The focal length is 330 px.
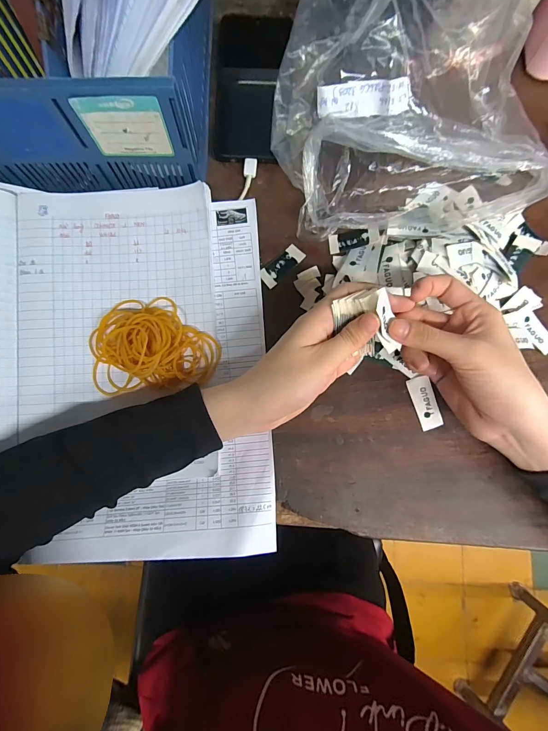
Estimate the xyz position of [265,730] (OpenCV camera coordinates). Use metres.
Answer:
(-0.006, 0.236, 0.219)

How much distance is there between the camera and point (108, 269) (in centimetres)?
28.3

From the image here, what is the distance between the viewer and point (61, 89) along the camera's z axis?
206mm

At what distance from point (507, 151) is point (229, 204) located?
0.222 metres

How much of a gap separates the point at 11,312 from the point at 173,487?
201 mm

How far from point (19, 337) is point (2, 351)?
1.7 centimetres

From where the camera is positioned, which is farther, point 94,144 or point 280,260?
point 280,260

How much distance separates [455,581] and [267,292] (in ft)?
3.504

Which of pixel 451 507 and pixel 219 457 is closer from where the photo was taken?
pixel 219 457

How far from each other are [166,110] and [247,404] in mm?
210

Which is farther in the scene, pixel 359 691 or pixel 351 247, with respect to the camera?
pixel 351 247

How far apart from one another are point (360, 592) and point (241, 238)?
467 mm

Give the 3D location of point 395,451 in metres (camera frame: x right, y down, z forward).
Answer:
(0.107, 0.077, 0.310)

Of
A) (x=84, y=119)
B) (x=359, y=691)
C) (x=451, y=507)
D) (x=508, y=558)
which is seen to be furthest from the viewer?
(x=508, y=558)

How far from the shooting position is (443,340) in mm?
244

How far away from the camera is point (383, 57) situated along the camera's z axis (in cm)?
27.4

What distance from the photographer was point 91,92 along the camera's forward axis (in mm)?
206

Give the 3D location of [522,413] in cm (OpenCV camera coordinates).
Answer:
(16.5, 3.2, 23.7)

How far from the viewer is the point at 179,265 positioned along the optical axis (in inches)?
11.32

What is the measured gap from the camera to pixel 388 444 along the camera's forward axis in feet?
1.019

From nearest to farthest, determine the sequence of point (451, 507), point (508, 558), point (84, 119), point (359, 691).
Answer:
point (84, 119), point (359, 691), point (451, 507), point (508, 558)

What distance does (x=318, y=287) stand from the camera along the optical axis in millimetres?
317

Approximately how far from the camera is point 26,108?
21.6cm
